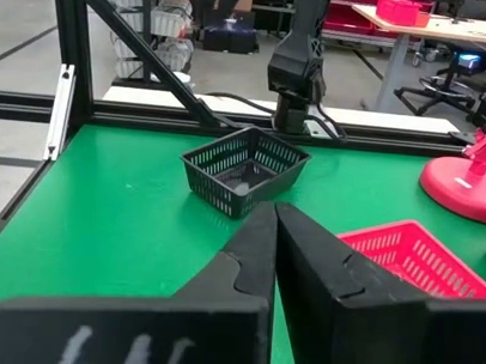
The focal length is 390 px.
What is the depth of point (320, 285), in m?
0.07
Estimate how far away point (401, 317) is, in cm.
4.0
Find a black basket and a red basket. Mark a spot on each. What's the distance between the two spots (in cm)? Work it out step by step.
Black basket: at (245, 167), depth ≈ 58.1 cm
Red basket: at (399, 244), depth ≈ 42.4 cm
Difference in the image plane ≈ 18.1 cm
Depth difference = 58.1 - 42.4 = 15.7 cm
Straight-line distance = √(difference in the image plane² + depth difference²) = √(18.1² + 15.7²) = 24.0 cm
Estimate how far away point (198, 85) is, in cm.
284.9
